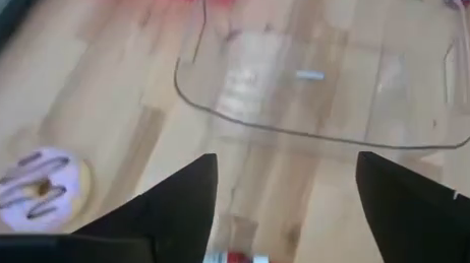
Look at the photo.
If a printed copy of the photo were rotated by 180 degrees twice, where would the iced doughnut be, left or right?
left
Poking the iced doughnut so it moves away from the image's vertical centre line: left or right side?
right
